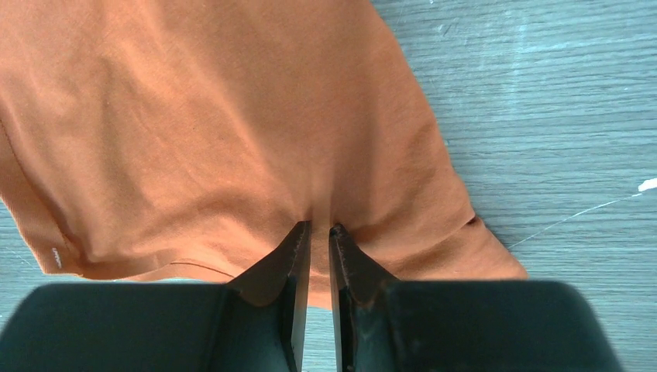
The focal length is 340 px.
the spot at (x=162, y=346) depth from viewpoint = 3.1 cm
the spot at (x=311, y=103) or the spot at (x=52, y=246) farther away = the spot at (x=52, y=246)
foreground pick, the spot at (x=304, y=170) vs the spot at (x=370, y=269) = the spot at (x=370, y=269)
the spot at (x=190, y=168) camera depth = 13.5 cm
the spot at (x=202, y=170) range from camera = 13.5 cm
